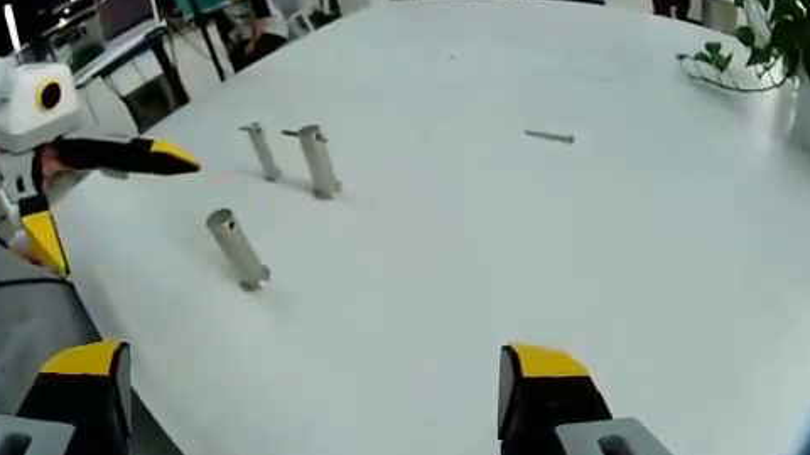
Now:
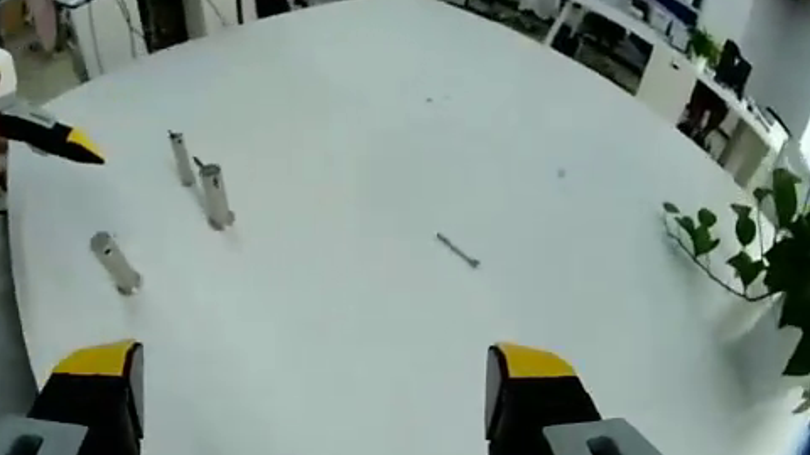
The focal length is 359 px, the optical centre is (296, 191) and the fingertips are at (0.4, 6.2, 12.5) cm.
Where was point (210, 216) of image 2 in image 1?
[314, 187]
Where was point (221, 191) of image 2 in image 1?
[324, 150]
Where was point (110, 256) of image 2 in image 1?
[232, 235]
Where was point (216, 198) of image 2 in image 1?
[321, 156]
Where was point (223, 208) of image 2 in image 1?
[328, 174]
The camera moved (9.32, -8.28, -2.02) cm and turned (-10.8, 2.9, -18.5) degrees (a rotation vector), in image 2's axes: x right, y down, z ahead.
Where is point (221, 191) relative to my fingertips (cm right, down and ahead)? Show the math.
Match in image 1: (324, 150)
Lens distortion: small
Without the rotation = (324, 150) rotated by (10.8, -2.9, 18.5) degrees = (330, 89)
Parallax in x = 330 − 221 = 109 px
Pixels from centre = 330 − 296 = 34 px
Depth = (focal length × move right − pixels from centre × move ahead) ÷ parallax = (359 × 9.32 − 34 × (-2.02)) ÷ 109 = (3345.88 − (-68.68)) ÷ 109 = 3414.56 ÷ 109 = 31.3 cm
Right of the camera = (x − centre x) × depth ÷ focal length = (221 − 296) × 31.3 ÷ 359 = -6.5 cm
Down from the camera = (y − centre y) × depth ÷ focal length = (191 − 191) × 31.3 ÷ 359 = 0.0 cm
Offset = (right, down, depth) − fingertips = (-6.5, 0.0, 31.3) − (0.4, 6.2, 12.5) = (-6.9, -6.2, 18.8) cm
Would closing now pinch that exact spot? no
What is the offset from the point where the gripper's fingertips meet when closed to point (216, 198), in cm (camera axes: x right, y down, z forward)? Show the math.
Match in image 1: (321, 156)
Lens distortion: small
Without the rotation = (321, 156) rotated by (10.8, -2.9, 18.5) degrees = (325, 94)
Parallax in x = 325 − 216 = 109 px
Pixels from centre = 325 − 296 = 29 px
Depth = (focal length × move right − pixels from centre × move ahead) ÷ parallax = (359 × 9.32 − 29 × (-2.02)) ÷ 109 = (3345.88 − (-58.58)) ÷ 109 = 3404.46 ÷ 109 = 31.2 cm
Right of the camera = (x − centre x) × depth ÷ focal length = (216 − 296) × 31.2 ÷ 359 = -7.0 cm
Down from the camera = (y − centre y) × depth ÷ focal length = (198 − 191) × 31.2 ÷ 359 = 0.6 cm
Offset = (right, down, depth) − fingertips = (-7.0, 0.6, 31.2) − (0.4, 6.2, 12.5) = (-7.4, -5.6, 18.7) cm
Would closing now pinch that exact spot? no
